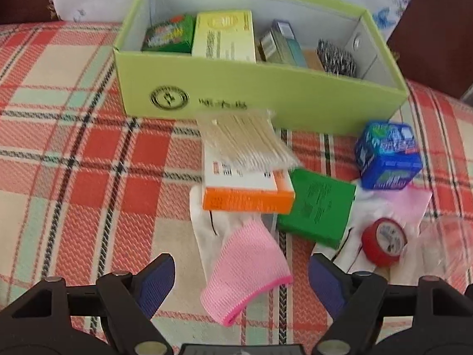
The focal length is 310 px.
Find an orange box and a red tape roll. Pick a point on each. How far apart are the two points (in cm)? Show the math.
Orange box: pixel (230, 190), depth ≈ 21.7 cm
Red tape roll: pixel (383, 239), depth ≈ 26.9 cm
Gap in the image plane ≈ 15.1 cm
Depth gap = 26.9 - 21.7 = 5.2 cm
Total distance = √(gap in the image plane² + depth gap²) = √(15.1² + 5.2²) = 16.0 cm
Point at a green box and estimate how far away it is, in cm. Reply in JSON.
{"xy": [177, 86], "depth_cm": 25.9}
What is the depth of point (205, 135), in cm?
26.0
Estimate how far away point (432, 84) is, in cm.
43.9
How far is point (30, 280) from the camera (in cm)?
21.0
